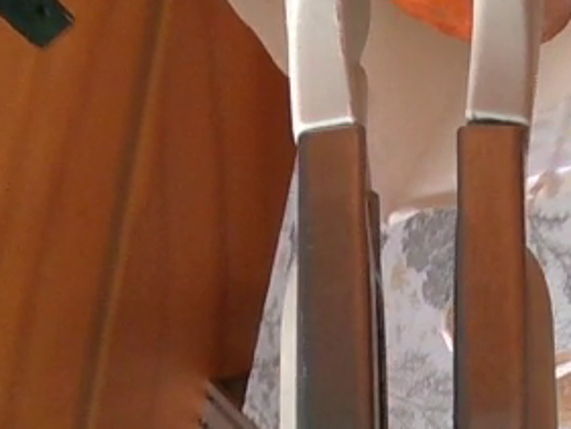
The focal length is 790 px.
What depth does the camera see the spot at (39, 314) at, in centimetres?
72.9 centimetres.

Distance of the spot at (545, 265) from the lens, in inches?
About 16.7 inches.

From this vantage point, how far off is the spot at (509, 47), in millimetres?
Looks like 88 millimetres.

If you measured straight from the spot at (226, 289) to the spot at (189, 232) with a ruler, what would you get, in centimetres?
Around 7.1 centimetres.

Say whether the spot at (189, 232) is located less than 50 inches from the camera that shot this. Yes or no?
yes

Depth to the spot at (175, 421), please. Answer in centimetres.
The depth is 80.9 centimetres.

